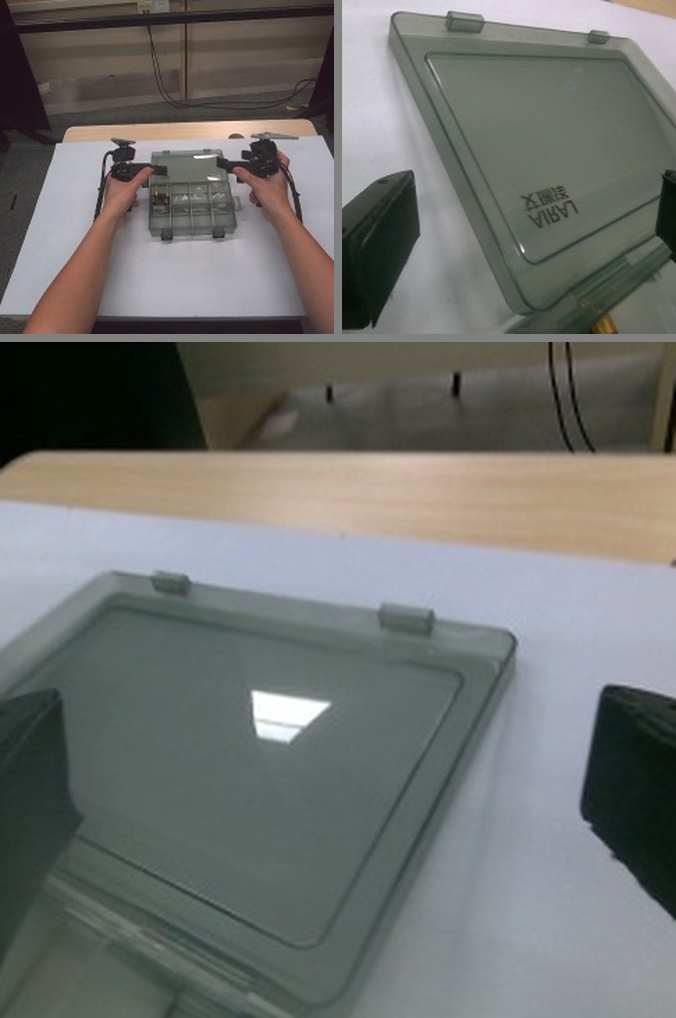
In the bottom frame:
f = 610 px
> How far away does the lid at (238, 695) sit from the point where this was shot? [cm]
approximately 23.0 centimetres
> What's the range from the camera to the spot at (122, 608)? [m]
approximately 0.284 metres
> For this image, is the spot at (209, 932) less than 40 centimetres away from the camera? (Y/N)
Y
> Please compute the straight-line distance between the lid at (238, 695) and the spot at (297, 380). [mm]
approximately 1424 millimetres
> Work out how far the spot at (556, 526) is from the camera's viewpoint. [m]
approximately 0.291 metres
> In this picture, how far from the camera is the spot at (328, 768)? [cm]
approximately 19.9 centimetres
